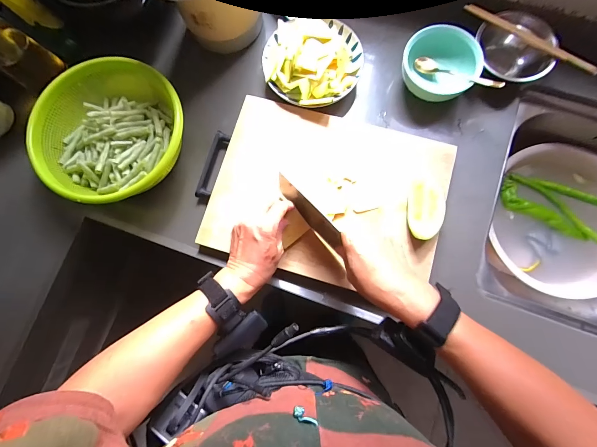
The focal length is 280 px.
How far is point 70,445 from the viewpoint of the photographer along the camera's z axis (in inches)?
7.53

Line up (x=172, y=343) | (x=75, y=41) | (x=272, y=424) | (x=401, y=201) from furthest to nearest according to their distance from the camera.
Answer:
(x=75, y=41)
(x=401, y=201)
(x=172, y=343)
(x=272, y=424)

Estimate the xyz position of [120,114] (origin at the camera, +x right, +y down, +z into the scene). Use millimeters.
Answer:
(-300, -184, 475)

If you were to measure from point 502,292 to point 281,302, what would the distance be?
0.870m

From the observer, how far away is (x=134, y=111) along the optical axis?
0.493 metres

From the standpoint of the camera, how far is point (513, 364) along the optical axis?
25.9 centimetres

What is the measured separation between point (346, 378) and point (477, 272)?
28.8 centimetres

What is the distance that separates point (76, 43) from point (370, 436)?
31.42 inches

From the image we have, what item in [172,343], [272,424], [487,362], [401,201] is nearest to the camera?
[272,424]

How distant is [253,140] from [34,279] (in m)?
0.461

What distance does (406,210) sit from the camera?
0.455 meters

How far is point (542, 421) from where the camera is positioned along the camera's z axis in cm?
23.5

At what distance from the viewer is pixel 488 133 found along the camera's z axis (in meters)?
0.502

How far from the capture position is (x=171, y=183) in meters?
0.518

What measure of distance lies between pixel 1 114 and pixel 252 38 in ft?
1.594

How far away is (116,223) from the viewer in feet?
1.601

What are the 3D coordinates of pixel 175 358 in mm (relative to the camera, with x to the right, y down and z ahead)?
(-131, 143, 300)

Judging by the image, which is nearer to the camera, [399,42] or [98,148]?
[98,148]

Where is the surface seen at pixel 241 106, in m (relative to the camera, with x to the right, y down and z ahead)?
(-0.102, -0.210, 0.507)

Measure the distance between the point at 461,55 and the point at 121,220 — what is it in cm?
66.3

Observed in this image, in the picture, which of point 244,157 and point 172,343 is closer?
point 172,343

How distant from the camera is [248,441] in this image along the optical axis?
0.193m

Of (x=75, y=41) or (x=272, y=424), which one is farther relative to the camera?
(x=75, y=41)
